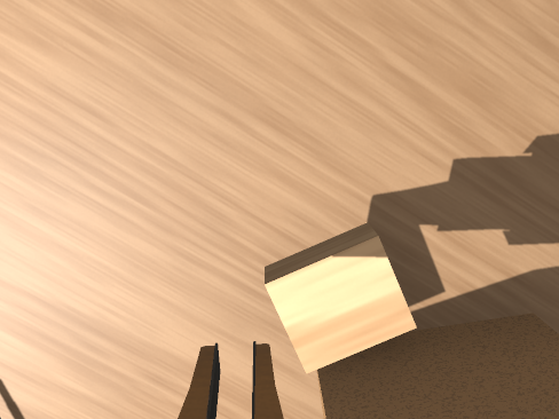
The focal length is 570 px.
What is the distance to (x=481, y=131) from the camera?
193 mm

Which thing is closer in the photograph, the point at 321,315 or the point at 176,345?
the point at 321,315

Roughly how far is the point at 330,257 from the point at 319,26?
7.5 cm

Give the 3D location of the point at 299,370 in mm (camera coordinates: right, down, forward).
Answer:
(7, 59, 210)

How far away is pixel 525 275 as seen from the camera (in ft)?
0.669

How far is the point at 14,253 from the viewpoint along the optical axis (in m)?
0.198

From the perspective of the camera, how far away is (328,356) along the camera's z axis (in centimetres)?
18.8

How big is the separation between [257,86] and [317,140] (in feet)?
0.089

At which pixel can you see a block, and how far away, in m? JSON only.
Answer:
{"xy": [338, 298], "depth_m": 0.184}

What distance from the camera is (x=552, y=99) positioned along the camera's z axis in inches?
7.55

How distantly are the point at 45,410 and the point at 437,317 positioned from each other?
0.484 ft

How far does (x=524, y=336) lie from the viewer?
7.49 inches

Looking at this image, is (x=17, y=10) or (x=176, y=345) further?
(x=176, y=345)

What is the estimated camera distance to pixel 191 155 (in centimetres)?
19.3

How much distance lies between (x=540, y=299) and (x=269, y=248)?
10.0 cm

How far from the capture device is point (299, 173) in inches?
7.67

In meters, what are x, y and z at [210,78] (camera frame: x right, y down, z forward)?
(-0.023, -0.043, 0.188)
